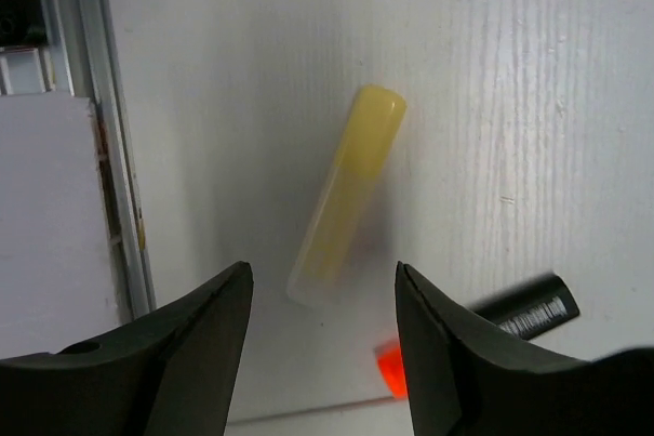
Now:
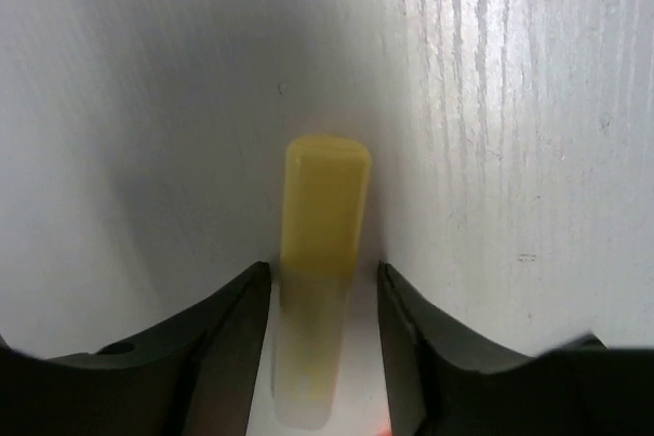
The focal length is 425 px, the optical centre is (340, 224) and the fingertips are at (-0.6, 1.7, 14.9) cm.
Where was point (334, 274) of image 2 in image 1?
[365, 181]
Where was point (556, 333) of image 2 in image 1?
[526, 268]
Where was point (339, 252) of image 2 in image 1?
[372, 167]
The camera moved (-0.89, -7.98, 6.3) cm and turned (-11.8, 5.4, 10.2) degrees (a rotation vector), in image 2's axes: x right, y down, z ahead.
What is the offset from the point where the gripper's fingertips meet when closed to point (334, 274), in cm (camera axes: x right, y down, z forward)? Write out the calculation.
Same point in image 1: (365, 181)
Lens distortion: small
Corrected for the turn = (365, 181) rotated by (11.8, -5.4, -10.2) degrees = (309, 89)
Disparity in y = 89 - 274 = -185 px
Pixels from centre = 89 - 224 = -135 px
Depth = (focal length · move down - pixels from centre · move ahead) / disparity = (425 · (-7.98) - (-135) · 6.3) / (-185) = (-3391.5 - (-850.5)) / (-185) = -2541 / (-185) = 13.7 cm
Right of the camera = (x - centre x) · depth / focal length = (334 - 340) · 13.7 / 425 = -0.2 cm
Down from the camera = (y - centre y) · depth / focal length = (274 - 224) · 13.7 / 425 = 1.6 cm
From the fingertips = (right, down, depth) - fingertips = (-0.2, 1.6, 13.7) - (-0.6, 1.7, 14.9) = (0.4, -0.1, -1.2) cm
Would the fingertips close on that exact spot? maybe
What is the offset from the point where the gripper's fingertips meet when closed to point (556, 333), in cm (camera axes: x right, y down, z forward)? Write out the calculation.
Same point in image 1: (526, 268)
Lens distortion: small
Corrected for the turn = (526, 268) rotated by (11.8, -5.4, -10.2) degrees = (478, 151)
Disparity in y = 151 - 333 = -182 px
Pixels from centre = 151 - 224 = -73 px
Depth = (focal length · move down - pixels from centre · move ahead) / disparity = (425 · (-7.98) - (-73) · 6.3) / (-182) = (-3391.5 - (-459.9)) / (-182) = -2931.6 / (-182) = 16.1 cm
Right of the camera = (x - centre x) · depth / focal length = (556 - 340) · 16.1 / 425 = 8.2 cm
Down from the camera = (y - centre y) · depth / focal length = (333 - 224) · 16.1 / 425 = 4.1 cm
From the fingertips = (right, down, depth) - fingertips = (8.2, 4.1, 16.1) - (-0.6, 1.7, 14.9) = (8.8, 2.4, 1.2) cm
Would the fingertips close on that exact spot? no
